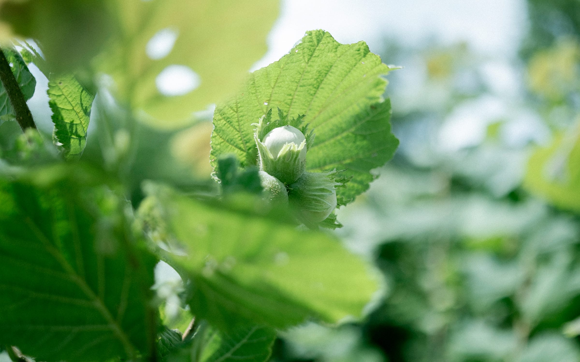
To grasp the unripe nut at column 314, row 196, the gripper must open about 0.7 inches.
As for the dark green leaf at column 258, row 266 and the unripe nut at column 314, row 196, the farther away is the unripe nut.
